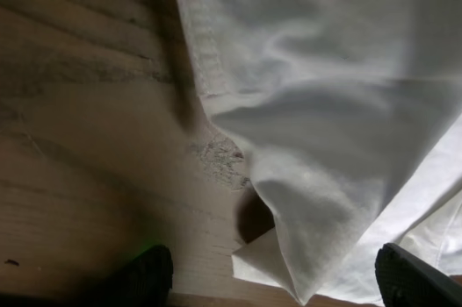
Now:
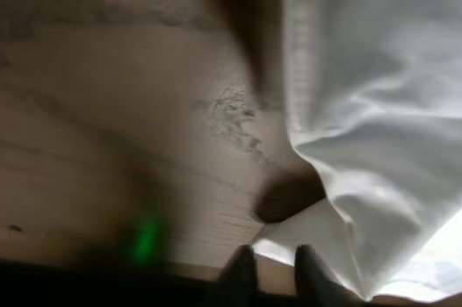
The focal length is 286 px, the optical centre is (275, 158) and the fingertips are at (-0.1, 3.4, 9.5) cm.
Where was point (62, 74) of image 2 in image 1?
[67, 124]
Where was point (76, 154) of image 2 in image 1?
[76, 193]
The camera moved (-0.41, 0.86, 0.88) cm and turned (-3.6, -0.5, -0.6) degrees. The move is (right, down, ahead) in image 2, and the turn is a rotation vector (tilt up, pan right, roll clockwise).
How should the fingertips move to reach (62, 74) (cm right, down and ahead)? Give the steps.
In image 1: (67, 124)
Lens distortion: small
Without the rotation = (67, 124) rotated by (3.6, 0.5, 0.6) degrees = (69, 104)
Parallax in y = 104 - 74 = 30 px
Pixels from centre = 104 - 158 = -54 px
Depth = (focal length * move down - pixels from centre * move ahead) / parallax = (286 * 0.86 - (-54) * 0.88) / 30 = (245.96 - (-47.52)) / 30 = 293.48 / 30 = 9.8 cm
Right of the camera = (x - centre x) * depth / focal length = (62 - 275) * 9.8 / 286 = -7.3 cm
Down from the camera = (y - centre y) * depth / focal length = (74 - 158) * 9.8 / 286 = -2.9 cm
From the fingertips = (right, down, depth) - fingertips = (-7.3, -2.9, 9.8) - (-0.1, 3.4, 9.5) = (-7.2, -6.3, 0.3) cm
Is that point where the fingertips would close? no
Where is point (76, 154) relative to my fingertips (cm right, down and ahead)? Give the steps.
In image 1: (76, 193)
Lens distortion: small
Without the rotation = (76, 193) rotated by (3.6, 0.5, 0.6) degrees = (80, 173)
Parallax in y = 173 - 154 = 19 px
Pixels from centre = 173 - 158 = 15 px
Depth = (focal length * move down - pixels from centre * move ahead) / parallax = (286 * 0.86 - 15 * 0.88) / 19 = (245.96 - 13.2) / 19 = 232.76 / 19 = 12.3 cm
Right of the camera = (x - centre x) * depth / focal length = (76 - 275) * 12.3 / 286 = -8.6 cm
Down from the camera = (y - centre y) * depth / focal length = (154 - 158) * 12.3 / 286 = -0.2 cm
From the fingertips = (right, down, depth) - fingertips = (-8.6, -0.2, 12.3) - (-0.1, 3.4, 9.5) = (-8.5, -3.6, 2.8) cm
Is that point where the fingertips would close? no
